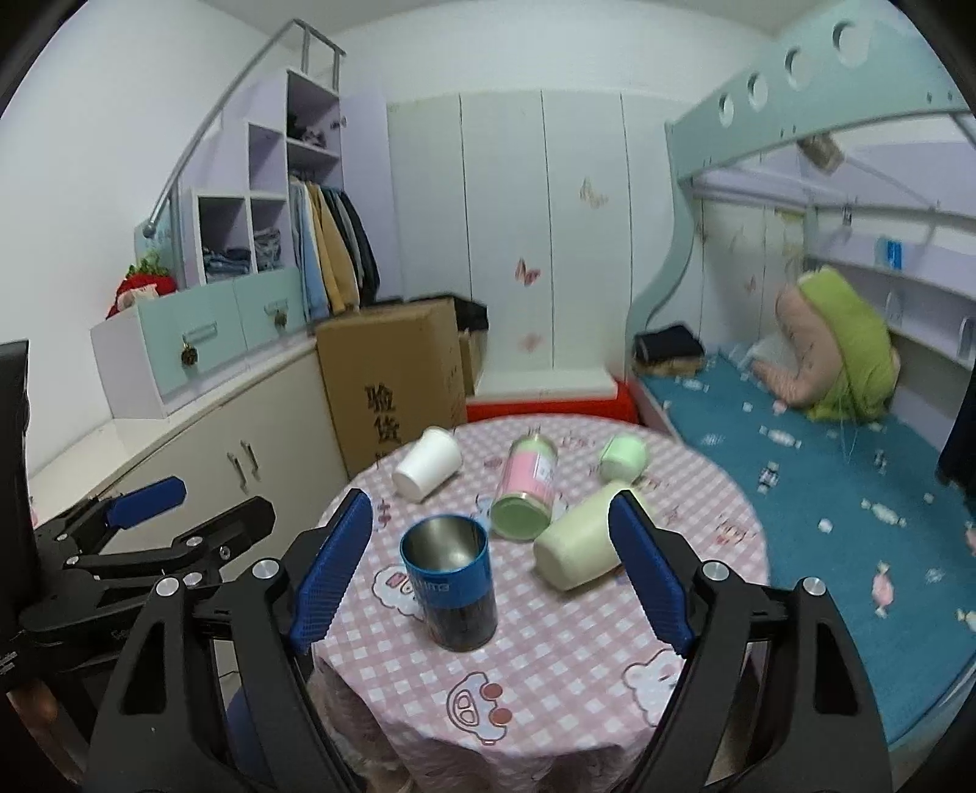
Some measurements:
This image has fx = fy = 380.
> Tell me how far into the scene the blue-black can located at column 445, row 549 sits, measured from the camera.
Estimated at 0.266 m.
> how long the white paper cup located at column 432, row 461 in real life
That's around 0.105 m.
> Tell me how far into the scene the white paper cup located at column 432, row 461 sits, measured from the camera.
It's 0.488 m away.
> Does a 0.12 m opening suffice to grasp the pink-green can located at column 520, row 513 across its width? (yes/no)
Yes
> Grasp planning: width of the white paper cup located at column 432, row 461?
That'd be about 0.063 m.
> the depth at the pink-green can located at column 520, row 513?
Looks like 0.383 m.
